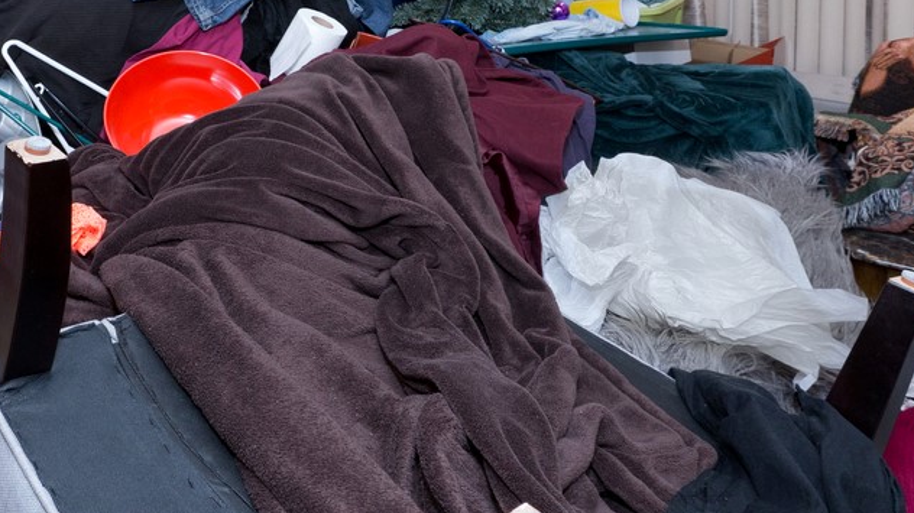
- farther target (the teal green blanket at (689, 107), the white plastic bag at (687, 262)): the teal green blanket
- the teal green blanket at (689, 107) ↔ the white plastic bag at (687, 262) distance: 44.6 centimeters
